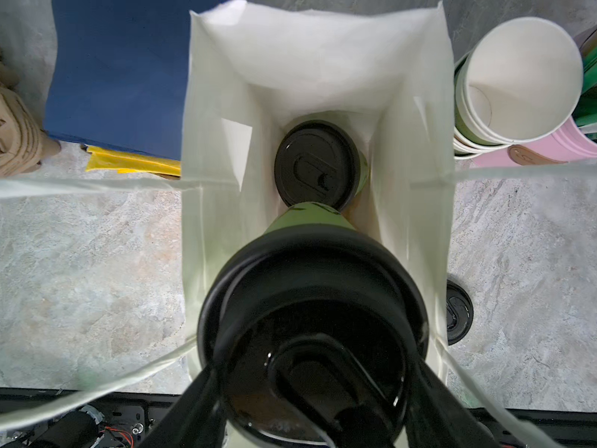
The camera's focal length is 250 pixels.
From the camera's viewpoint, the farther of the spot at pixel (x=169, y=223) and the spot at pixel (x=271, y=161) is the spot at pixel (x=169, y=223).
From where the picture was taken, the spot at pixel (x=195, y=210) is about 0.133 meters away.
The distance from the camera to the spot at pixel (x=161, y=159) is 0.350 meters.
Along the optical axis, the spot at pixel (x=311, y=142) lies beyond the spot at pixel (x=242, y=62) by 0.087 meters.
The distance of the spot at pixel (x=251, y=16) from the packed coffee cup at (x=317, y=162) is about 0.129 meters.
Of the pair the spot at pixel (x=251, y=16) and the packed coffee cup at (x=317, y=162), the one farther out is the packed coffee cup at (x=317, y=162).
